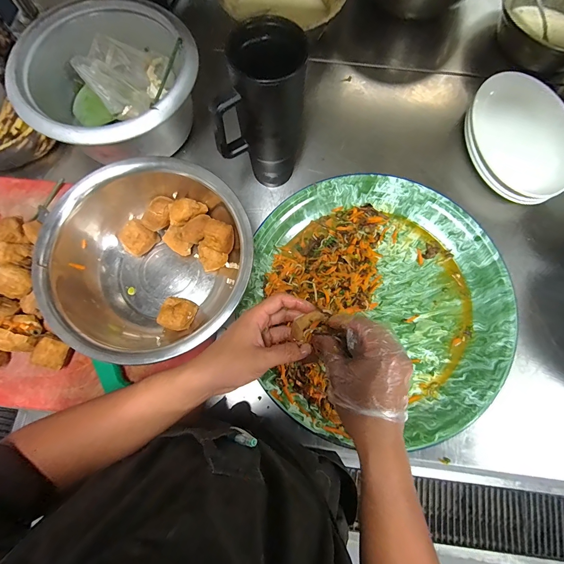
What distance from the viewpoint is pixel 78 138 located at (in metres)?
0.445

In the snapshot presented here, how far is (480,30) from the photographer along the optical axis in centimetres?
73.3

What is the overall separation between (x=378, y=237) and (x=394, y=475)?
1.240ft

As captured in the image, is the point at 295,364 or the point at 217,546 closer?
the point at 217,546

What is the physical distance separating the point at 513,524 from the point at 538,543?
118 mm

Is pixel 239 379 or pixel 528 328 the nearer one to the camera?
pixel 239 379

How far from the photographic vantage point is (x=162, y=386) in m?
0.316

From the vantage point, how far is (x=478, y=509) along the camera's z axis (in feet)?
4.058

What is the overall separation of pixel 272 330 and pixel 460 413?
0.319 m

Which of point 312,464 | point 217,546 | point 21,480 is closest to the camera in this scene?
point 217,546

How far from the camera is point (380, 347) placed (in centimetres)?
28.5

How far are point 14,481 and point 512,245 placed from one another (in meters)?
0.798

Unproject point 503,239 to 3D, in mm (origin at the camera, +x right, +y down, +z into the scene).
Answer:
(432, -82, 587)

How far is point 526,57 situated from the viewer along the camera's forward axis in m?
0.688

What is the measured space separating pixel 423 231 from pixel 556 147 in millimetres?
272

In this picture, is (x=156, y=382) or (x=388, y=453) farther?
(x=156, y=382)

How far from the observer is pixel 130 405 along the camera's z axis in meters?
0.314

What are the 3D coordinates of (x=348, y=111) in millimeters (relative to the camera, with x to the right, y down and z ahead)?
(137, -352, 622)

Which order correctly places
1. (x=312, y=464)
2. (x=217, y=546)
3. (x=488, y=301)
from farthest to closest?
1. (x=488, y=301)
2. (x=312, y=464)
3. (x=217, y=546)

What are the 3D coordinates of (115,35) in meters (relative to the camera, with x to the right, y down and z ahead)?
(-0.301, -0.445, 0.544)

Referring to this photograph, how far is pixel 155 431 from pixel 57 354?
0.242 m

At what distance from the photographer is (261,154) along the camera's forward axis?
0.507 meters

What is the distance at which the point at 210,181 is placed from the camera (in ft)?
1.468
